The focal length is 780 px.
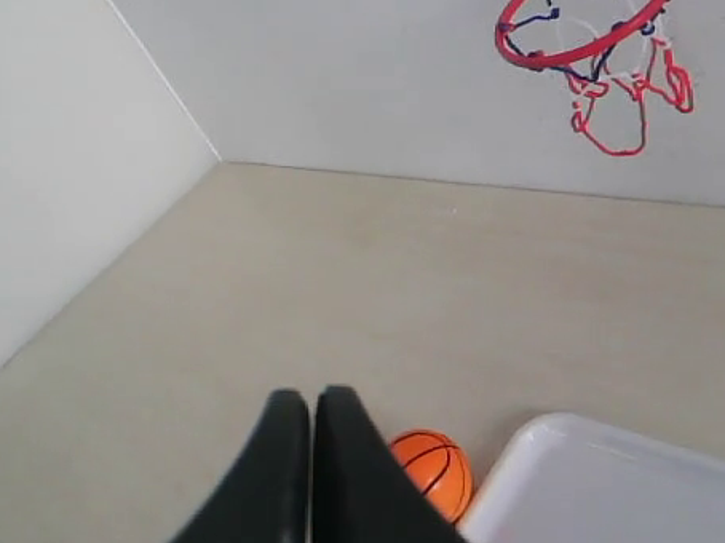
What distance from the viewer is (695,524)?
43.6cm

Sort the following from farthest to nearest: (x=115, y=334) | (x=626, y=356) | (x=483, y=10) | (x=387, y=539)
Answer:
1. (x=115, y=334)
2. (x=483, y=10)
3. (x=626, y=356)
4. (x=387, y=539)

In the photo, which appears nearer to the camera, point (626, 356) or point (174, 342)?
point (626, 356)

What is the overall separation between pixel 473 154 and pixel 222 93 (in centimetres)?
39.7

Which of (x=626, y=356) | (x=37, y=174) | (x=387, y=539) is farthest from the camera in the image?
(x=37, y=174)

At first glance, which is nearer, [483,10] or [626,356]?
[626,356]

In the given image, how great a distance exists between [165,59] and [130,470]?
0.569 meters

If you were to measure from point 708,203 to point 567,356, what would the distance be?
16.5 cm

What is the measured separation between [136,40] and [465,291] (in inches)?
25.08

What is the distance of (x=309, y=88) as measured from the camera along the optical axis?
851mm

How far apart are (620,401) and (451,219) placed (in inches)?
11.44

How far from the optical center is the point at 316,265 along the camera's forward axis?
816mm

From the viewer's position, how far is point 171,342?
839 mm

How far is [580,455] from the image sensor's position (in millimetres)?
498

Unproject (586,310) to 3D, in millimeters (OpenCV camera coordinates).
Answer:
(163, 28, 588)

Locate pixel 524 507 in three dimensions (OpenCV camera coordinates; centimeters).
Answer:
(9.7, 14.1, 49.0)

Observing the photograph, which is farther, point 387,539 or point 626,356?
point 626,356

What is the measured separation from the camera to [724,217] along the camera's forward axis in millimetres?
594

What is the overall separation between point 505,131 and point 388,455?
0.628 metres

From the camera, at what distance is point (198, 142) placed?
3.759 feet

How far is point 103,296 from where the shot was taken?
1.014 metres

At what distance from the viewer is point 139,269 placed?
102.1cm

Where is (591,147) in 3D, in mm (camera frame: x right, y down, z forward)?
(183, -100, 642)
